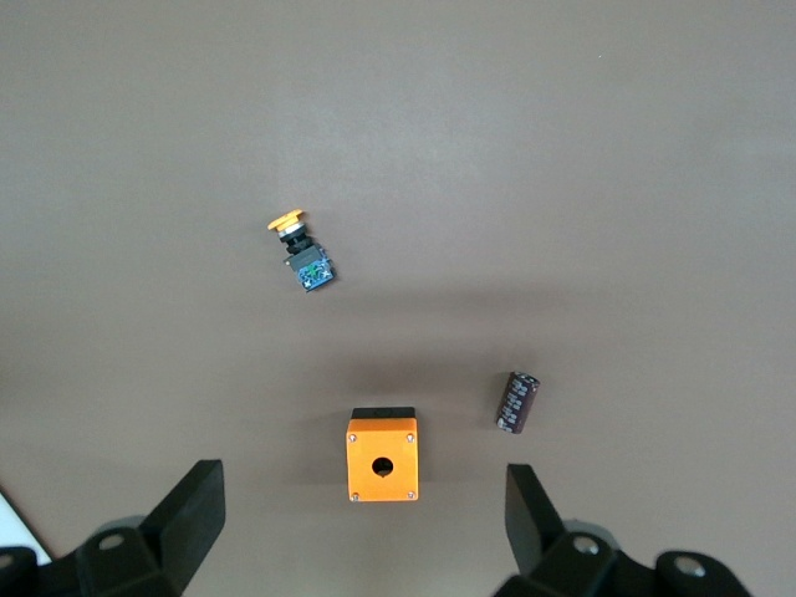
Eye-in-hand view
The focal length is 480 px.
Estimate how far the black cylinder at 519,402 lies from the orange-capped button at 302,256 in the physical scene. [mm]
274 mm.
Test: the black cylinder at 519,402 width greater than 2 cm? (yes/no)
Yes.
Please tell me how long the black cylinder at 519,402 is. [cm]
6.5 cm.
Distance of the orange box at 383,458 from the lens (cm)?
50.2 cm.
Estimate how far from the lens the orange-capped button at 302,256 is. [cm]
48.7 cm.
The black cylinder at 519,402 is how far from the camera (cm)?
51.5 cm.
